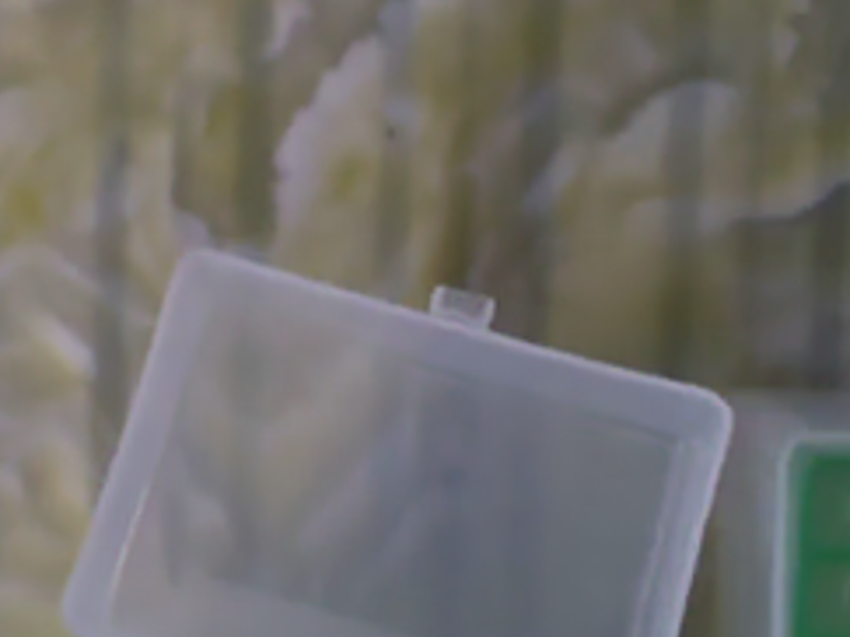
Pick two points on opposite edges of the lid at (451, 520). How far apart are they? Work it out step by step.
True span ≈ 16.2 cm
Edge pixels: (131, 420), (682, 592)
Span in pixels = √((682 − 131)² + (592 − 420)²) = 577 px
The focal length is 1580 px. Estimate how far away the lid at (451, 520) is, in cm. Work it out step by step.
Distance from the camera = focal length × true span ÷ span in pixels = 1580 × 16.2 ÷ 577 = 44.4 cm
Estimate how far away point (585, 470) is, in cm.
43.8
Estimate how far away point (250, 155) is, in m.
0.44
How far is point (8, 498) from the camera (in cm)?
45.1
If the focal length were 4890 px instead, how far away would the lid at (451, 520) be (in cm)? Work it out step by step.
Distance from the camera = focal length × true span ÷ span in pixels = 4890 × 16.2 ÷ 577 = 137.3 cm
